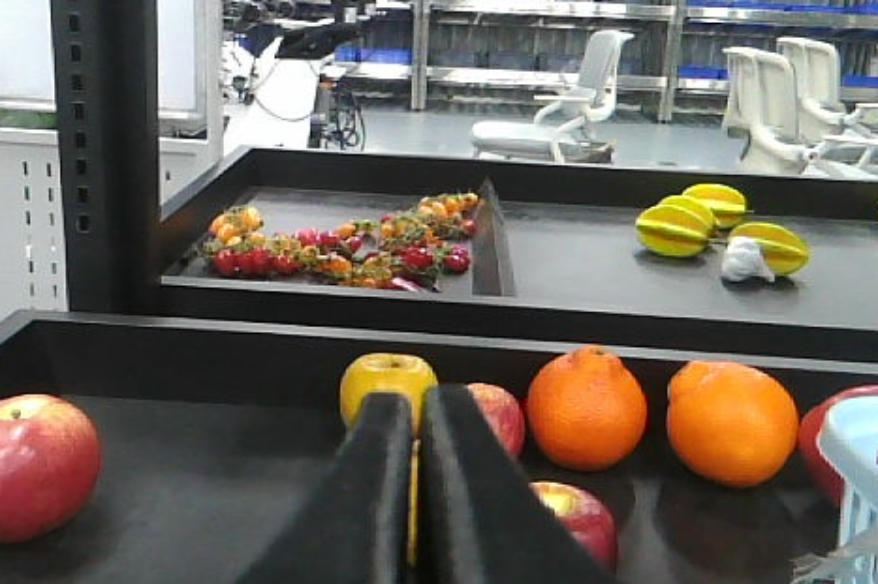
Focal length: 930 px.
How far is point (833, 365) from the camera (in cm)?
79.8
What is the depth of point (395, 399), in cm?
11.8
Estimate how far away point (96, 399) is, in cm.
80.9
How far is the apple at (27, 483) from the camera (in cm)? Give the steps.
True span ≈ 8.9 cm
Endpoints: (3, 400), (42, 534)
Apparent span = sqrt((42 - 3)^2 + (534 - 400)^2) = 140 px
Distance = focal length * true span / apparent span = 930 * 8.9 / 140 = 59.1 cm
